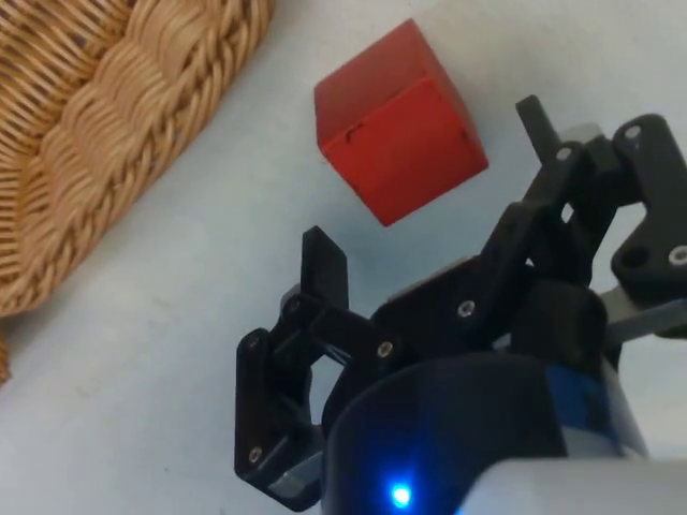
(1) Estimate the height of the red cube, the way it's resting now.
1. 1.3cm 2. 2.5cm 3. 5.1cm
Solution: 3.
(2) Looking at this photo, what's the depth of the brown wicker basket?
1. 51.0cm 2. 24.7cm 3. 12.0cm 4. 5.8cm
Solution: 2.
